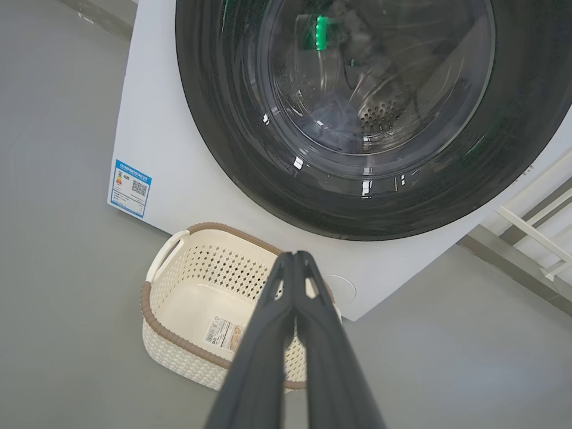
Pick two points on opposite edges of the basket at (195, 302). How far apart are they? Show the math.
True span: about 23.0 cm
Endpoints: (167, 367), (229, 227)
Span in the image = sqrt((229 - 167)^2 + (367 - 227)^2) = 153 px
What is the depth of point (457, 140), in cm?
39.1
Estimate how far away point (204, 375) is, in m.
0.380
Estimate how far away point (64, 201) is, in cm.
54.9
